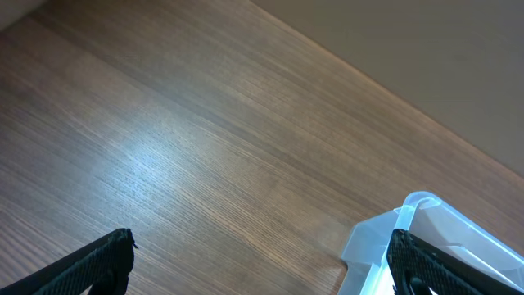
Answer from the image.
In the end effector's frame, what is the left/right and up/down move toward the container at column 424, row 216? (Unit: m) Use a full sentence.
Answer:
The alignment correction needed for the container at column 424, row 216 in the tool frame is 0.189 m to the right and 0.135 m down.
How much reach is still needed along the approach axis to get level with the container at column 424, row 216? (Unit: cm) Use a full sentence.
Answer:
The along-axis distance from the fingertips to the container at column 424, row 216 works out to 17.1 cm.
